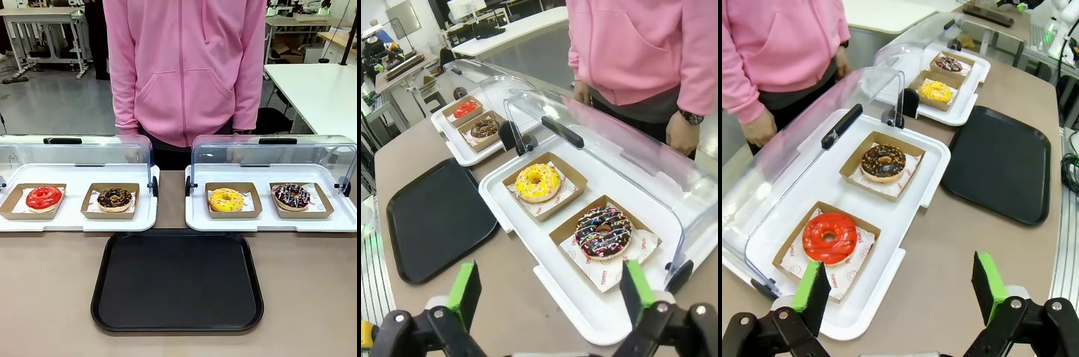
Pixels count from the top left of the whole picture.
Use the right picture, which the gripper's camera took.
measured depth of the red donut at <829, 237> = 44 centimeters
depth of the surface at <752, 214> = 27 centimeters
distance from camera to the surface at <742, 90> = 55 centimeters
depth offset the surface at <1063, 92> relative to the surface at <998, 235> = 140 centimeters
